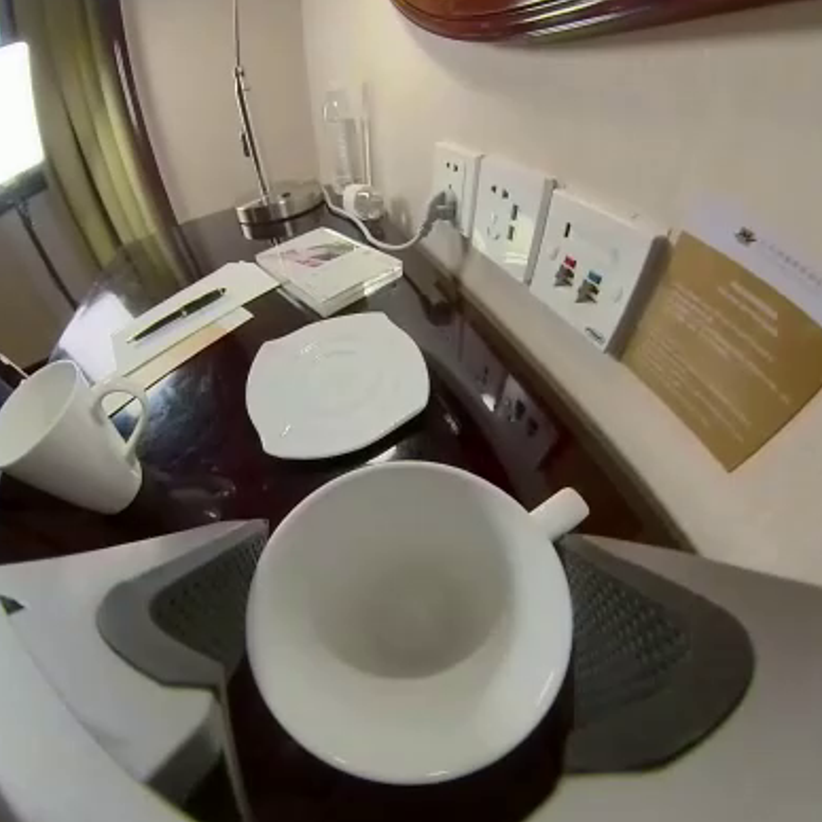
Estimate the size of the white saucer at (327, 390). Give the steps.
Real span ≈ 14.1 cm
Edges: (251, 415), (422, 358)
Apparent span = √((422 - 251)² + (415 - 358)²) = 180 px
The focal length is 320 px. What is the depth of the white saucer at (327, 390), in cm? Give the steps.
Depth = focal length × real span / apparent span = 320 × 14.1 / 180 = 25.1 cm
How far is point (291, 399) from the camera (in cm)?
23.7
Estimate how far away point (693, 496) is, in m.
0.153
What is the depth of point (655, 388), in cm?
17.1
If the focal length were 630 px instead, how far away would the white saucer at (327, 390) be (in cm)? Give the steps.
Depth = focal length × real span / apparent span = 630 × 14.1 / 180 = 49.4 cm
